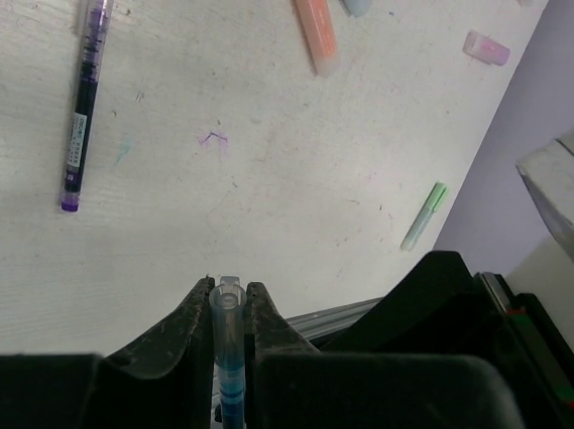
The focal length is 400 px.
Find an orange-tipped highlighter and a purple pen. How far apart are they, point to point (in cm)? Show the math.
Orange-tipped highlighter: at (314, 27), depth ~ 29.9 cm
Purple pen: at (72, 186), depth ~ 23.2 cm
Difference across the image ~ 20.3 cm
Depth difference = 29.9 - 23.2 = 6.7 cm
Straight-line distance = sqrt(difference across the image**2 + depth difference**2) = sqrt(20.3**2 + 6.7**2) = 21.4 cm
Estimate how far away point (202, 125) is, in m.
0.283
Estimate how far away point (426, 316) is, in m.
0.132
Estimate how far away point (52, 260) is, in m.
0.251
